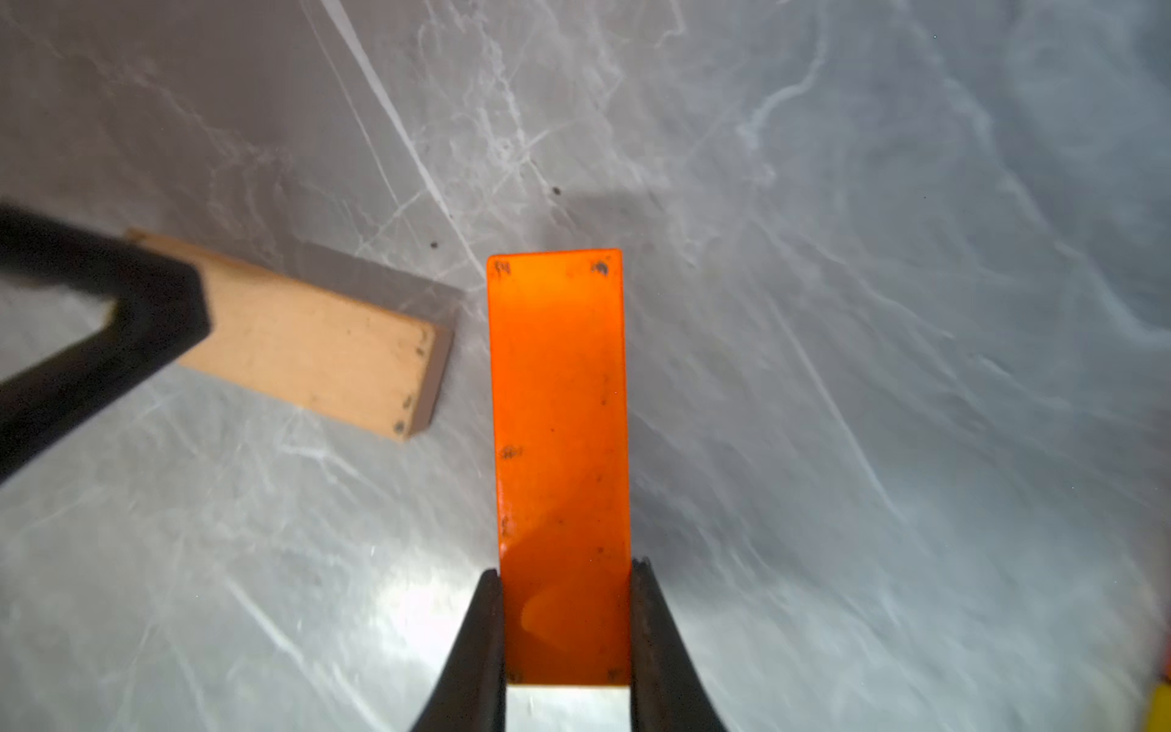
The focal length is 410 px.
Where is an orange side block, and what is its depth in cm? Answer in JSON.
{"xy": [555, 296], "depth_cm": 8.5}
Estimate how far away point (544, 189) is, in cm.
11.8
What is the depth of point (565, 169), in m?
0.12
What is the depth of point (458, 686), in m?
0.06
